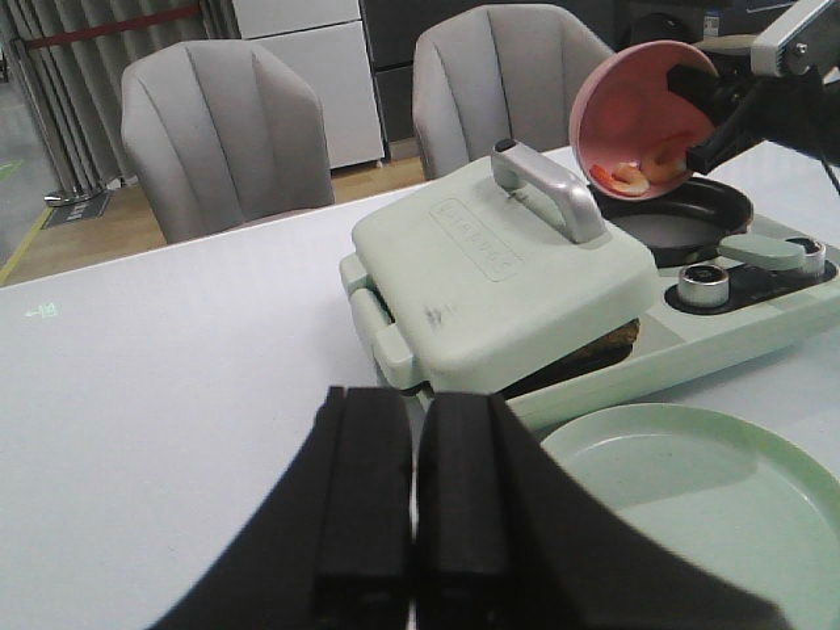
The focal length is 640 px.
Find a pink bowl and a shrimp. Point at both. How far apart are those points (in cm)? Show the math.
Pink bowl: at (625, 110), depth ≈ 58.1 cm
Shrimp: at (625, 180), depth ≈ 57.3 cm
Offset across the image ≈ 6.4 cm
Depth offset = 58.1 - 57.3 = 0.8 cm
Total distance = √(offset across the image² + depth offset²) = √(6.4² + 0.8²) = 6.4 cm
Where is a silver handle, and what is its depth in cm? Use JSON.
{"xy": [517, 164], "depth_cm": 48.0}
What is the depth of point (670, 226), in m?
0.59
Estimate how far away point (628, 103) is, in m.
0.58
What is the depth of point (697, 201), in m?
0.61
